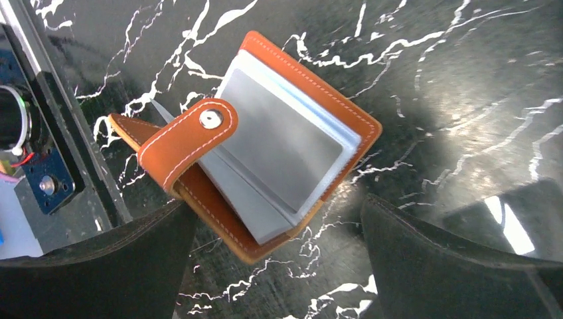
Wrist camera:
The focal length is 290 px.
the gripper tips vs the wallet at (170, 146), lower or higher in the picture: lower
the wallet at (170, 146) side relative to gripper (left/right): left
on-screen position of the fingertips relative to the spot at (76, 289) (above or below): above
